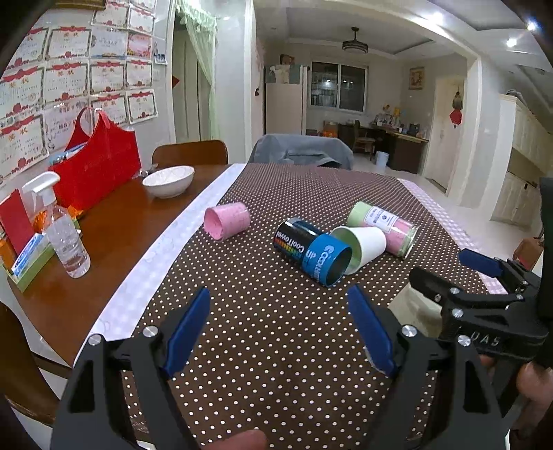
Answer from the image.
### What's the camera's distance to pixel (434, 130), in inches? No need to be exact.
~108 in.

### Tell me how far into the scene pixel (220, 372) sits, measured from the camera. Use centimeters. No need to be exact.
~19 cm.

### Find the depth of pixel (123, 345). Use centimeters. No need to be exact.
~6 cm.

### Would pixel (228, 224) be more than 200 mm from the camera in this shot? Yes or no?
Yes.

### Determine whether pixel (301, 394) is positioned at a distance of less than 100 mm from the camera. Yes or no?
No.

